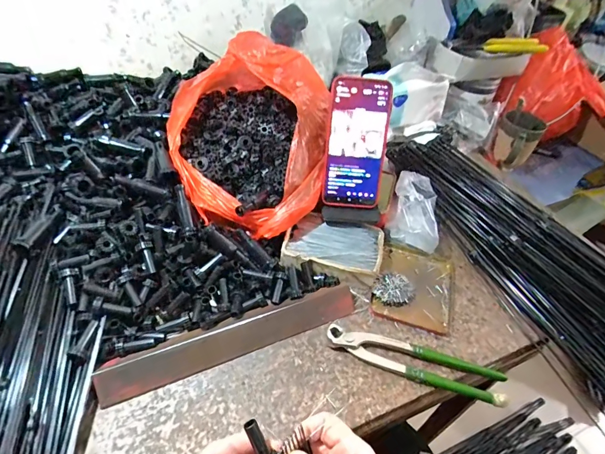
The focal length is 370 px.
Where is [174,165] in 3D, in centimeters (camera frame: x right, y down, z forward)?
(-16.2, -7.8, 46.6)

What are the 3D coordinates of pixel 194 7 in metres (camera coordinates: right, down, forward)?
(-0.190, -0.387, 0.646)

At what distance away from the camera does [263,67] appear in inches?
18.78

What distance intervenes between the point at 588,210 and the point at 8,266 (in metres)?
1.234

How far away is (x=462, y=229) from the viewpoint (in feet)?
1.841

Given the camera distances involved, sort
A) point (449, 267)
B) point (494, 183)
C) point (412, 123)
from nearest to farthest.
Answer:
1. point (449, 267)
2. point (494, 183)
3. point (412, 123)

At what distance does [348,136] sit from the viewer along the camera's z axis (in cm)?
47.9

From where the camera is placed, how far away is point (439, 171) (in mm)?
591

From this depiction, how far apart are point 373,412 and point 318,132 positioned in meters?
0.342

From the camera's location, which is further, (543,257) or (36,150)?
(36,150)

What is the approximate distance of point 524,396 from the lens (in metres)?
1.191

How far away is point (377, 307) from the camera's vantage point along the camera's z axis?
18.39 inches

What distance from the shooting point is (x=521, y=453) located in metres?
1.052

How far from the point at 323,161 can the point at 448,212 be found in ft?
0.753

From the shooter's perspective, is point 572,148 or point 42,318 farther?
point 572,148

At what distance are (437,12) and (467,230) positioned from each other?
0.485 metres

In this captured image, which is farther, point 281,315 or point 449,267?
point 449,267

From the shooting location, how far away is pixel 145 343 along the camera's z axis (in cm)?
39.3

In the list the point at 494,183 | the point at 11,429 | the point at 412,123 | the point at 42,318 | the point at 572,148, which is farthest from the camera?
the point at 572,148

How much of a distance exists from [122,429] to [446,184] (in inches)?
20.84

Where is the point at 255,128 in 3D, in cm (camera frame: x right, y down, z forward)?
(-6.7, -14.1, 52.4)

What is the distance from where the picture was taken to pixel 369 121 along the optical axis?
18.68 inches

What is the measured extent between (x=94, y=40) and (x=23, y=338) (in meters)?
0.511
